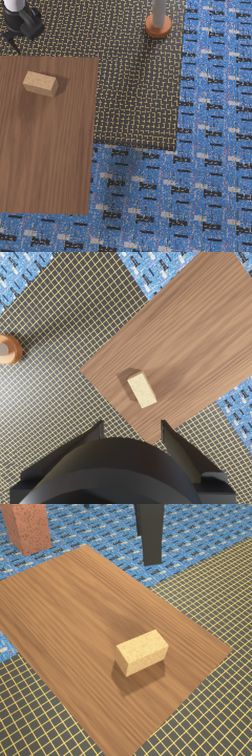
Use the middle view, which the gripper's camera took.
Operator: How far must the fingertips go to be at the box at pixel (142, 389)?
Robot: About 21.4 cm.
